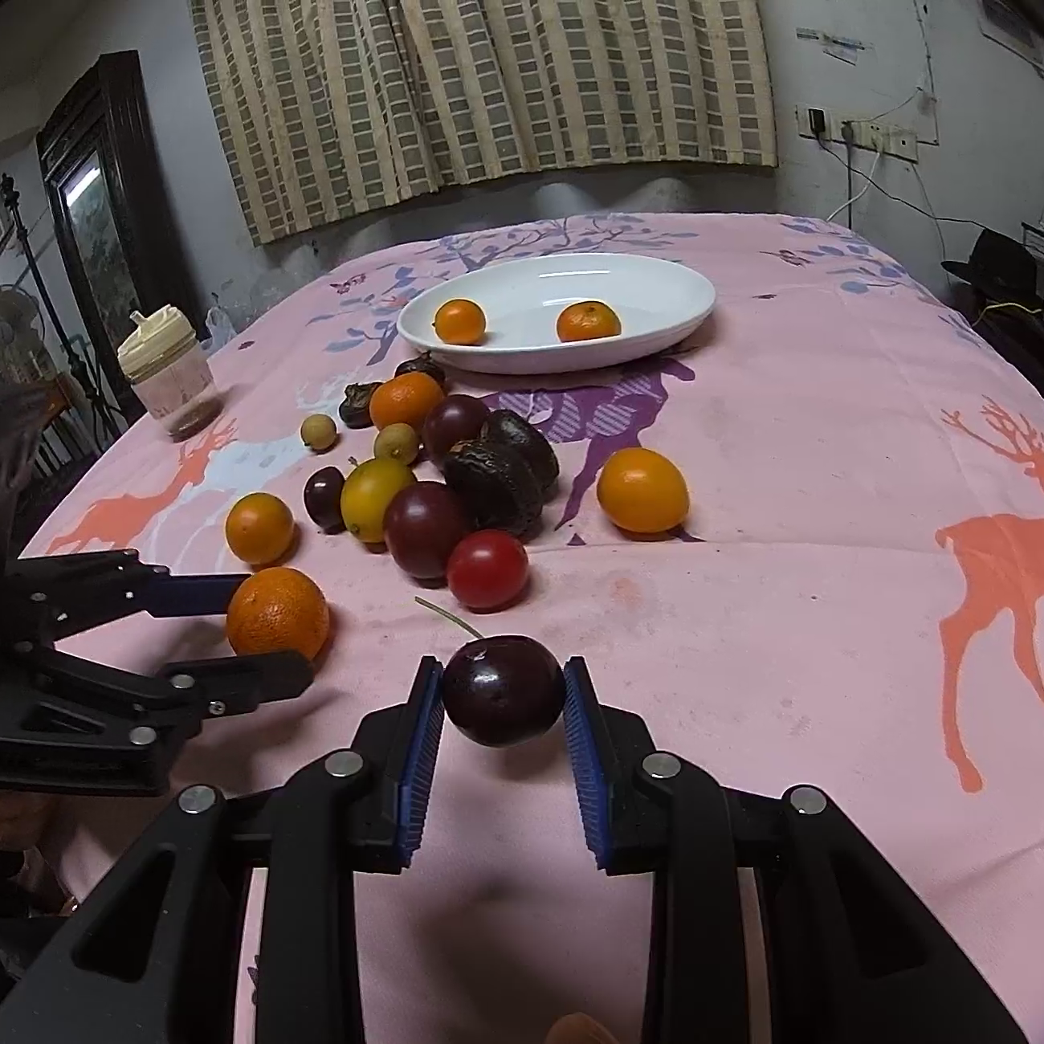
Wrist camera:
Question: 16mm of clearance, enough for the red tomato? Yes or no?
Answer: No

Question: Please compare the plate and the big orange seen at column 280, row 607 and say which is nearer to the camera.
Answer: big orange

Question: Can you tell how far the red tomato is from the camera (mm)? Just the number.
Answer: 177

